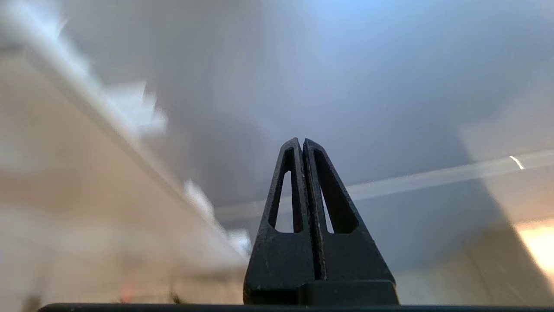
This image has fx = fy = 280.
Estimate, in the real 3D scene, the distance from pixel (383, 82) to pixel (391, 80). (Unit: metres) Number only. 0.01
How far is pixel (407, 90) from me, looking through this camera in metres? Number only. 0.35
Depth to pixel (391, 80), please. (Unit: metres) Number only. 0.35
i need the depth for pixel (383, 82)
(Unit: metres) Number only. 0.35
